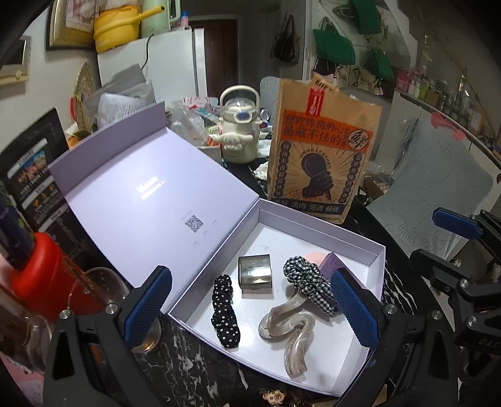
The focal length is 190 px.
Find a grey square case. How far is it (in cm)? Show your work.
Pixel: (255, 273)
Opposite edges: (238, 276), (271, 274)
Apparent size = sqrt((271 - 238)**2 + (276 - 274)**2) = 33 px
Physical size ~ 4.3 cm
Depth = focal length * physical size / apparent size = 190 * 4.3 / 33 = 24.8 cm
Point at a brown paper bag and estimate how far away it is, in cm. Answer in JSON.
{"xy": [322, 150], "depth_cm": 25.4}
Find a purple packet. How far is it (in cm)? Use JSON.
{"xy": [333, 262], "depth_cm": 23.8}
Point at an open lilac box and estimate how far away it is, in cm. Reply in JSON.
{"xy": [316, 222], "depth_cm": 28.1}
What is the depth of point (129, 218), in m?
0.208
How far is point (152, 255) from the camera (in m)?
0.201
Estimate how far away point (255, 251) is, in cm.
30.0
